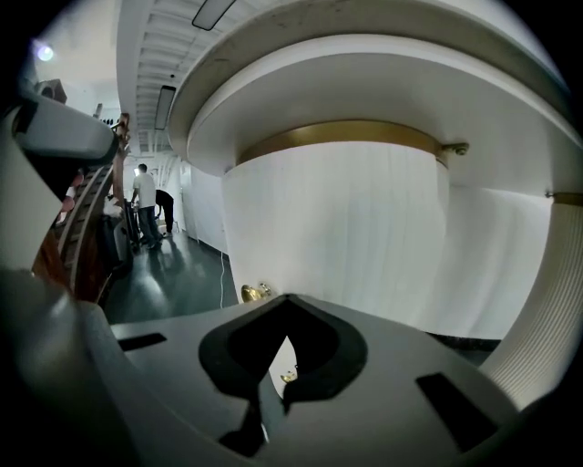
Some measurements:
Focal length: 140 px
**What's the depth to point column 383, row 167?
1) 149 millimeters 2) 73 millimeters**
2

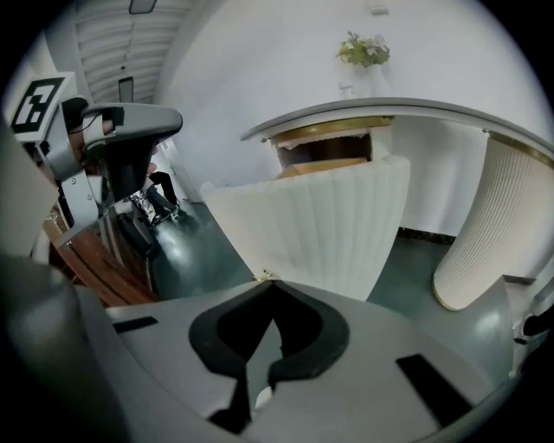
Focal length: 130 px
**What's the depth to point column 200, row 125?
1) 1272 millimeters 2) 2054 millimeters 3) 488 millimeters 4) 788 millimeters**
1

